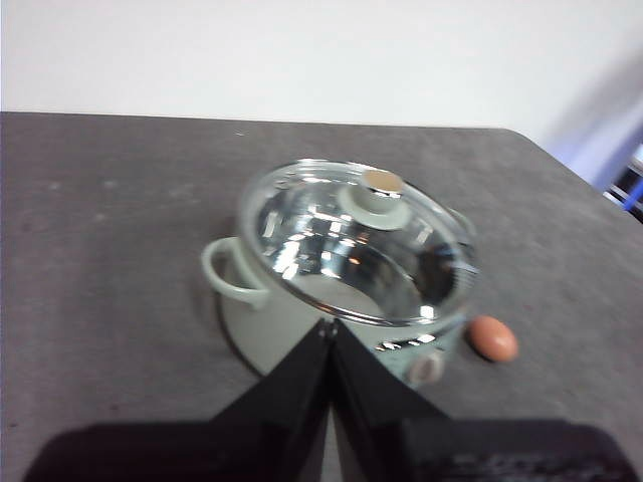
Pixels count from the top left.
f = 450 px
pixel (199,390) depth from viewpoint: 42 cm
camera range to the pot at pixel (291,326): 36 cm
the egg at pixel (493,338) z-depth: 53 cm
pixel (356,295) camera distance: 54 cm
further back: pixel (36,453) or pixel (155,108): pixel (155,108)
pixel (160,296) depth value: 49 cm
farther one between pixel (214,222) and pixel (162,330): pixel (214,222)
